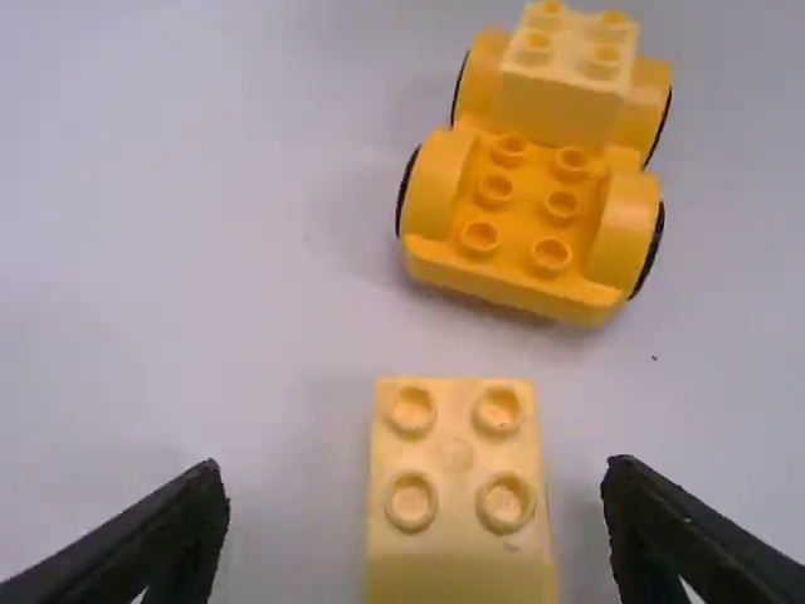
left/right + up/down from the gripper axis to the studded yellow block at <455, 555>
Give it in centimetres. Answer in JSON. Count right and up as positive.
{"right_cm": 0.7, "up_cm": 0.0}
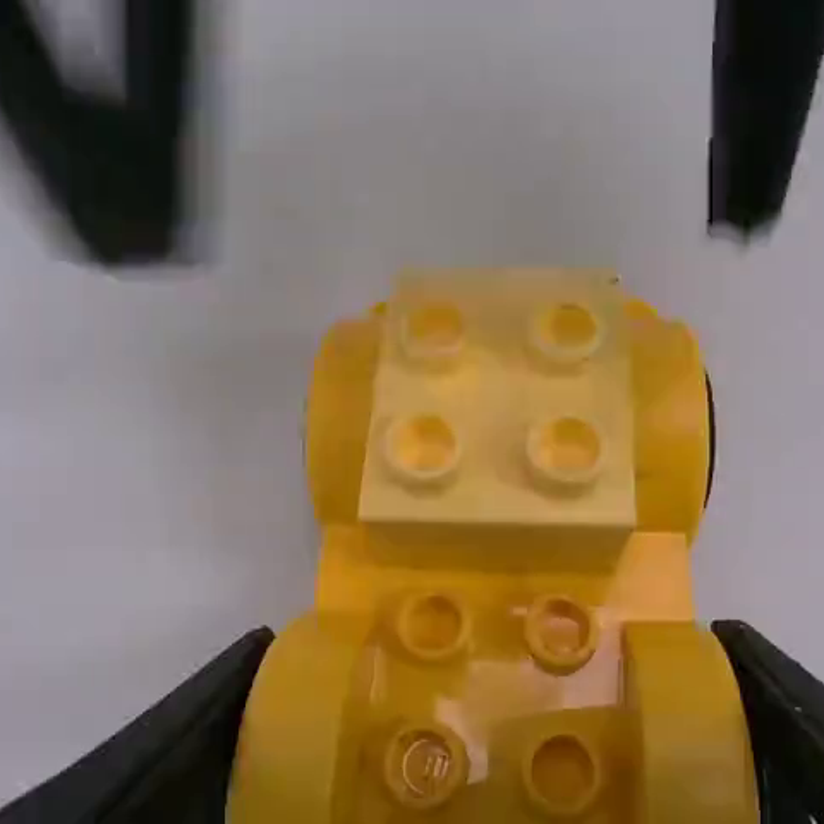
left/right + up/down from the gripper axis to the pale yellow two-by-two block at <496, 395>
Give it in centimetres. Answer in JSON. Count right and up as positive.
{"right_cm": 0.0, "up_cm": 3.9}
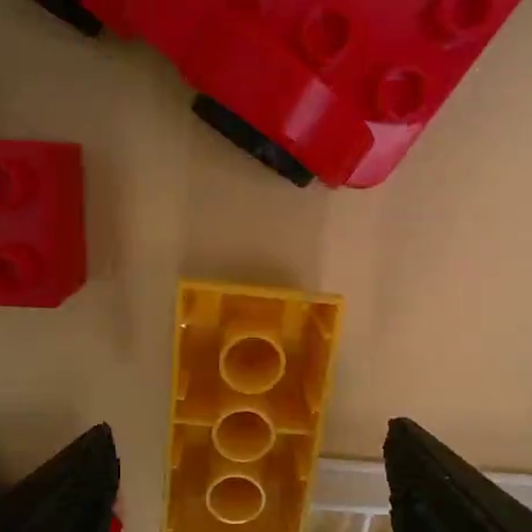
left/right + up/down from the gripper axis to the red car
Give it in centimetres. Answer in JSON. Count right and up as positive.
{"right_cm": 1.4, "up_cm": 6.9}
